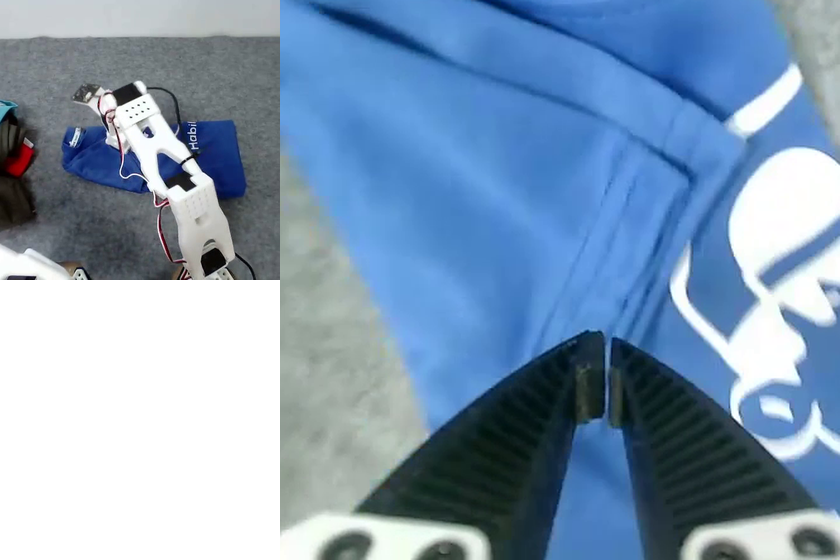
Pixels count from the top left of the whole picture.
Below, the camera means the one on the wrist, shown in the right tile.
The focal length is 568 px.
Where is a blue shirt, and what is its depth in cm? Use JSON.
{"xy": [470, 195], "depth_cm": 14.7}
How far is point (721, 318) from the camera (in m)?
0.159
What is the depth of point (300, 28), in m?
0.136
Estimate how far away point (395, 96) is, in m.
0.142
